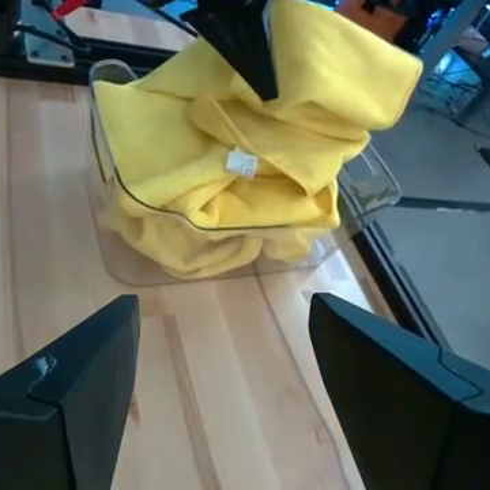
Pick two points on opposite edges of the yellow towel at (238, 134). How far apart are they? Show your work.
Actual size ≈ 18.0 cm
Endpoints: (141, 79), (336, 190)
Size in pixels = √((336 − 141)² + (190 − 79)²) = 224 px
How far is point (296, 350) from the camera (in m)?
0.376
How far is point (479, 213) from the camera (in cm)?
230.0
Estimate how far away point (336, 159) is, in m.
0.351
